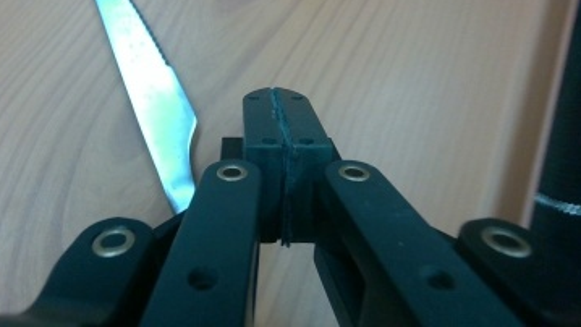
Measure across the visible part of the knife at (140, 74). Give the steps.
Actual size ≈ 2.0 cm
Endpoints: (123, 81), (169, 65)
Size in the image = √((169 - 123)² + (81 - 65)²) = 49 px
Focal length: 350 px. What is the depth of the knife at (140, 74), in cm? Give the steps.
Depth = focal length · actual size / size in the image = 350 · 2.0 / 49 = 14.3 cm
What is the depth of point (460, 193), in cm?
14.2
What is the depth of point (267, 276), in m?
0.130
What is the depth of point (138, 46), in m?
0.148
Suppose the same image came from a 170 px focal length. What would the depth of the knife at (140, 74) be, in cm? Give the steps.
Depth = focal length · actual size / size in the image = 170 · 2.0 / 49 = 6.9 cm
